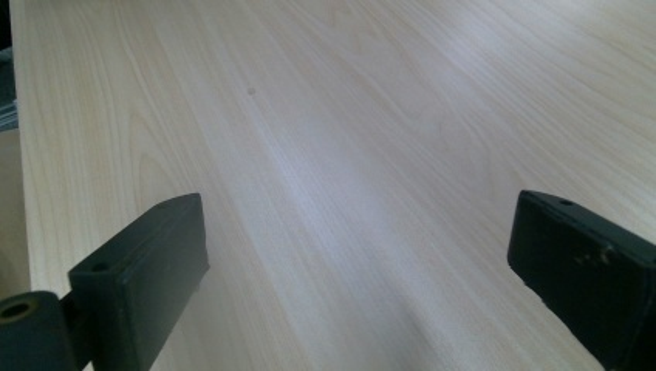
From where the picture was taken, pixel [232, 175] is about 20.1 cm away.
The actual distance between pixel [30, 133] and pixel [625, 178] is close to 37.4 cm.
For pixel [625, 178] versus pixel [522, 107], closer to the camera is pixel [625, 178].
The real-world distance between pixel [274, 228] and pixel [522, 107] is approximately 17.8 cm.
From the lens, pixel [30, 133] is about 22.6 cm away.
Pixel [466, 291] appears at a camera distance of 16.1 cm.
